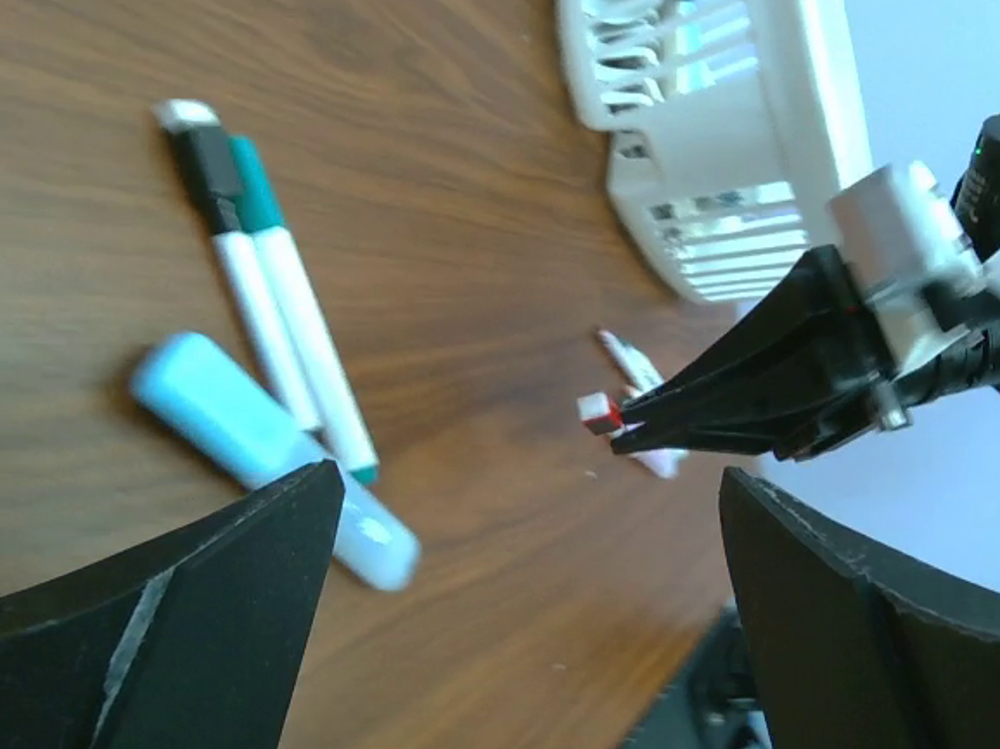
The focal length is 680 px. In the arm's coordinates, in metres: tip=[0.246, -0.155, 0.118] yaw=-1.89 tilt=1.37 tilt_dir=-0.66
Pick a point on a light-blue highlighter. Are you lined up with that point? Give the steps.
Light-blue highlighter: at (260, 448)
Going straight down, the gripper lands at: (222, 510)
Gap right in the picture ≈ -0.003 m
Gap up in the picture ≈ 0.016 m
Picture right, in the arm's axes = (cos(yaw), sin(yaw)) = (cos(-1.89), sin(-1.89)) = (-0.314, -0.949)
Picture up, in the arm's axes = (-sin(yaw), cos(yaw)) = (0.949, -0.314)
Move = gap right × picture right + gap up × picture up = -0.003 × (-0.314, -0.949) + 0.016 × (0.949, -0.314) = (0.016, -0.002) m
New position = tip + move = (0.246, -0.155) + (0.016, -0.002) = (0.262, -0.157) m
Distance to move = √(0.016² + (-0.002)²) = 0.016 m
Lined up (within 0.02 m)? 0.016 < 0.02, so yes
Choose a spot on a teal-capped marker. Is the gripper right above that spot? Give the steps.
Teal-capped marker: at (260, 187)
Going straight down, the gripper lands at: (222, 510)
Gap right in the picture ≈ -0.015 m (as if seen from straight overhead; perspective puts the point's pixel right of the landing spot)
Gap up in the picture ≈ 0.099 m
Picture right, in the arm's axes = (cos(yaw), sin(yaw)) = (cos(-1.89), sin(-1.89)) = (-0.314, -0.949)
Picture up, in the arm's axes = (-sin(yaw), cos(yaw)) = (0.949, -0.314)
Move = gap right × picture right + gap up × picture up = -0.015 × (-0.314, -0.949) + 0.099 × (0.949, -0.314) = (0.099, -0.017) m
New position = tip + move = (0.246, -0.155) + (0.099, -0.017) = (0.345, -0.172) m
Distance to move = √(0.099² + (-0.017)²) = 0.100 m
Lined up (within 0.02 m)? 0.100 ≥ 0.02, so no
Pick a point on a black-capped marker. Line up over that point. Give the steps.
Black-capped marker: at (210, 165)
Going straight down, the gripper lands at: (222, 510)
Gap right in the picture ≈ -0.032 m
Gap up in the picture ≈ 0.097 m
Picture right, in the arm's axes = (cos(yaw), sin(yaw)) = (cos(-1.89), sin(-1.89)) = (-0.314, -0.949)
Picture up, in the arm's axes = (-sin(yaw), cos(yaw)) = (0.949, -0.314)
Move = gap right × picture right + gap up × picture up = -0.032 × (-0.314, -0.949) + 0.097 × (0.949, -0.314) = (0.102, 0.000) m
New position = tip + move = (0.246, -0.155) + (0.102, 0.000) = (0.348, -0.155) m
Distance to move = √(0.102² + 0.000²) = 0.102 m
Lined up before moving (within 0.02 m)? 0.102 ≥ 0.02, so no
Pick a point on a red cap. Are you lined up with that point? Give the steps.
Red cap: at (599, 412)
Going straight down, the gripper lands at: (222, 510)
Gap right in the picture ≈ 0.119 m
Gap up in the picture ≈ 0.050 m
Picture right, in the arm's axes = (cos(yaw), sin(yaw)) = (cos(-1.89), sin(-1.89)) = (-0.314, -0.949)
Picture up, in the arm's axes = (-sin(yaw), cos(yaw)) = (0.949, -0.314)
Move = gap right × picture right + gap up × picture up = 0.119 × (-0.314, -0.949) + 0.050 × (0.949, -0.314) = (0.010, -0.129) m
New position = tip + move = (0.246, -0.155) + (0.010, -0.129) = (0.256, -0.284) m
Distance to move = √(0.010² + (-0.129)²) = 0.129 m
Lined up (within 0.02 m)? 0.129 ≥ 0.02, so no
